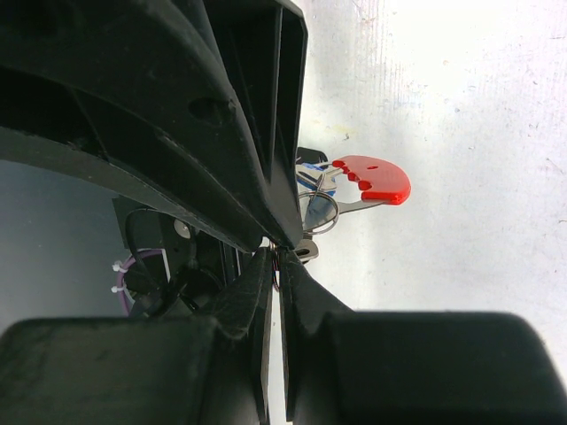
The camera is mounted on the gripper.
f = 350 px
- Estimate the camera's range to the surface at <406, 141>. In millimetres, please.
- I'd say 333 mm.
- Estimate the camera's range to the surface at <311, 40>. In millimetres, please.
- I'd say 316 mm.
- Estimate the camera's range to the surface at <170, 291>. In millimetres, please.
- I'd say 333 mm.
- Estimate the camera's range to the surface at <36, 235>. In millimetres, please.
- I'd say 444 mm.
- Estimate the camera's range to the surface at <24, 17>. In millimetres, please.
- I'd say 40 mm.
